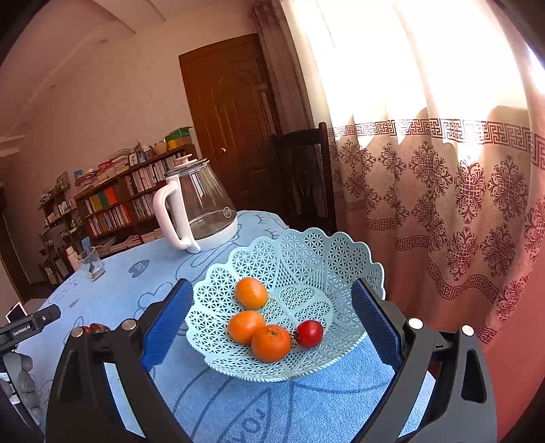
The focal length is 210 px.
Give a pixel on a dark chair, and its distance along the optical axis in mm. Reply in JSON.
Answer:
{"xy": [303, 177], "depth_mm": 1238}

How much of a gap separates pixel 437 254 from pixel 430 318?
0.661 feet

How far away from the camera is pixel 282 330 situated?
18.2cm

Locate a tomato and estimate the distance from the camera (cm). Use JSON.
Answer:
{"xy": [309, 333], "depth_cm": 17.4}

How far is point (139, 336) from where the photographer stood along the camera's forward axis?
2.45 inches

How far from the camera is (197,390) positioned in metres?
0.154

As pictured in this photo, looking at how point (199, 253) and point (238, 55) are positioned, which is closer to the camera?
point (199, 253)

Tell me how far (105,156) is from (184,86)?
1143mm

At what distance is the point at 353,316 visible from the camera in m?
0.186

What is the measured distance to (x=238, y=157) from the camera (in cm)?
193.5

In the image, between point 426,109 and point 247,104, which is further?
point 247,104

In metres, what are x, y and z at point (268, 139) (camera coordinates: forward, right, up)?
(1.902, -0.020, 0.802)

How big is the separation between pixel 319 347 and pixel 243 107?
6.655 ft

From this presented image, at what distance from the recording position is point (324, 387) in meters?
0.137

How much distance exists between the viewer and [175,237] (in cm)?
38.0

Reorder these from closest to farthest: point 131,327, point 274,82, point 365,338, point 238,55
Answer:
point 131,327
point 365,338
point 274,82
point 238,55

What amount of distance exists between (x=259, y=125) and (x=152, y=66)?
1385 mm

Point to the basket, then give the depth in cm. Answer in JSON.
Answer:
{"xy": [307, 248], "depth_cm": 29.0}

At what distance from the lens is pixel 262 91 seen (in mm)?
1730

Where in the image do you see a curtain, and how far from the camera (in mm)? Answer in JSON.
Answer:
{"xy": [443, 170], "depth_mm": 368}

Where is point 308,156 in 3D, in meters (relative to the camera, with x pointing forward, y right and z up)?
(1.166, 0.224, 0.385)
